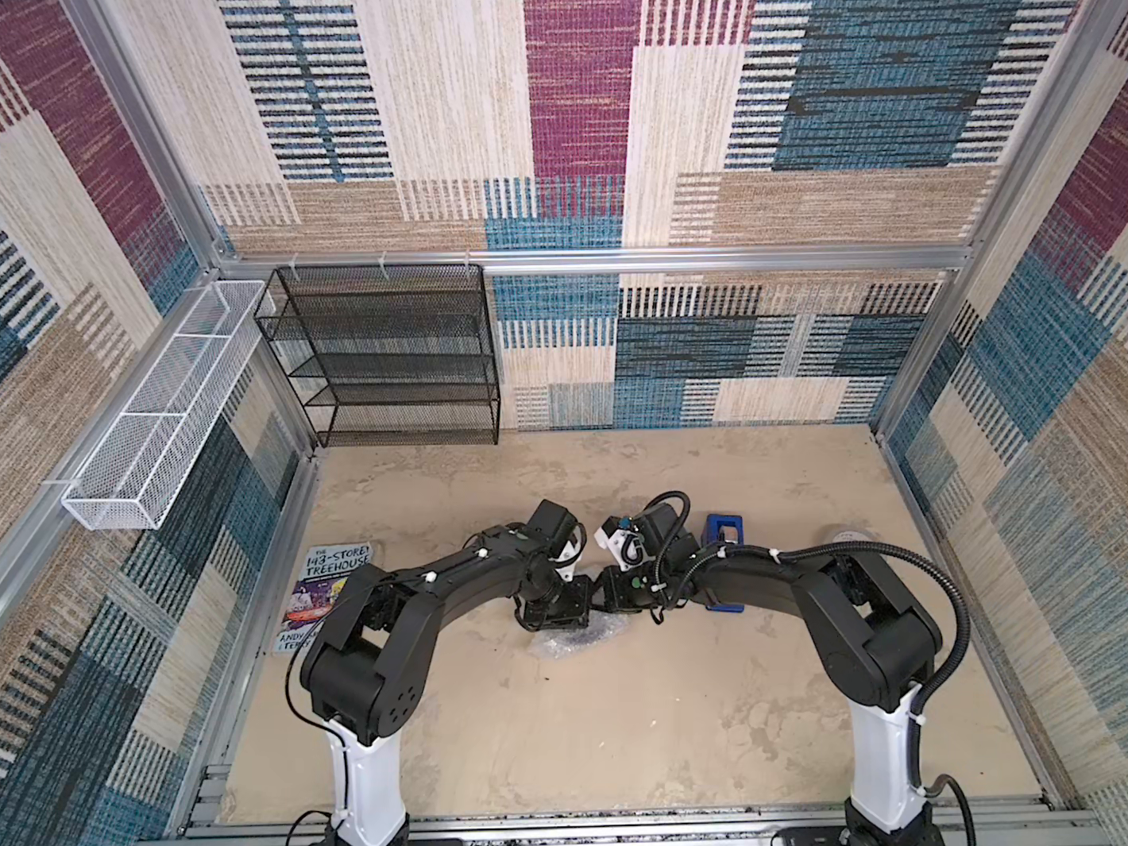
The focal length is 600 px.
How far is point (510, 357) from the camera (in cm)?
113.4
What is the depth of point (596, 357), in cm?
113.5
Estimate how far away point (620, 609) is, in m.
0.871
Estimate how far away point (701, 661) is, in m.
0.928
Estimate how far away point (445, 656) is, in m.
0.927
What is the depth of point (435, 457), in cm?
120.4
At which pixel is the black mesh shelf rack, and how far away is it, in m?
(401, 354), 1.126 m
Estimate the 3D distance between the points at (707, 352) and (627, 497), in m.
0.313
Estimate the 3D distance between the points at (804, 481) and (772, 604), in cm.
57.6
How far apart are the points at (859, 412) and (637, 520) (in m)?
0.687
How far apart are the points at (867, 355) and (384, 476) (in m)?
0.954
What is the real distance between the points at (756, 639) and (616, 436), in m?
0.499
